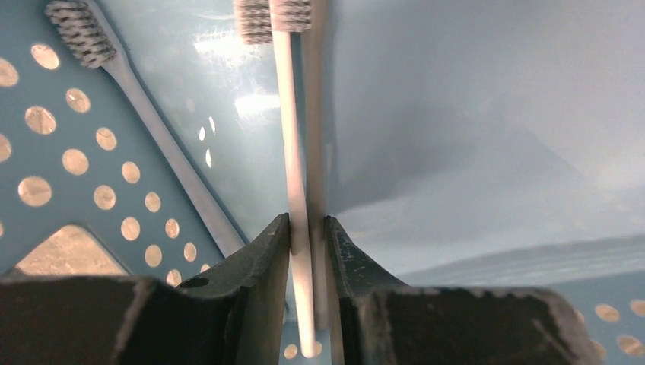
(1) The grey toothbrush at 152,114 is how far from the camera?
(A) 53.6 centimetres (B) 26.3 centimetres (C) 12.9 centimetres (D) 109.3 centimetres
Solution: C
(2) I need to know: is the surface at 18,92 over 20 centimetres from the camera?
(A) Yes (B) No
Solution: B
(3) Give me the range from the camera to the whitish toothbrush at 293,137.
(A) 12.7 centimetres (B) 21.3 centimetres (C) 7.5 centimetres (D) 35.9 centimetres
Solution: A
